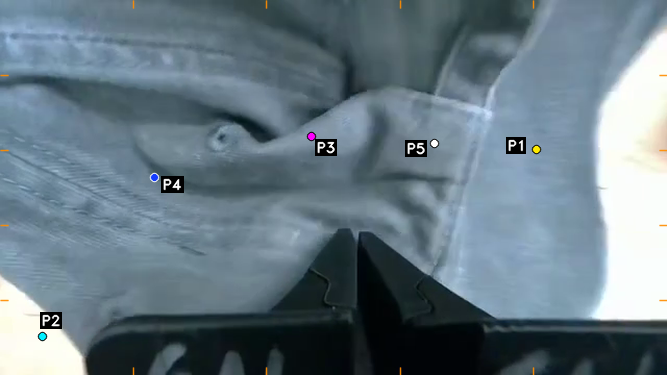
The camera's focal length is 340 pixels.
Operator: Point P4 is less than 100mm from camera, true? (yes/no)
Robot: No.
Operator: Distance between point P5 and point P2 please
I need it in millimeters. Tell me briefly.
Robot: Estimated: 222mm.
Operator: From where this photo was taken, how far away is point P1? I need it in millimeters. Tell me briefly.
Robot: Somewhere near 168mm.
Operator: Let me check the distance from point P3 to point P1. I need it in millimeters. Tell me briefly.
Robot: It comes to 113mm.
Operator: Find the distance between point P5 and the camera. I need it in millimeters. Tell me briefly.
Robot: It's roughly 152mm from the lens.
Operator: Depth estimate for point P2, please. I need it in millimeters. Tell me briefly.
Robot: I'd estimate 175mm.
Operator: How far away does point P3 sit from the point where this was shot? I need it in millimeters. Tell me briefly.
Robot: About 141mm.
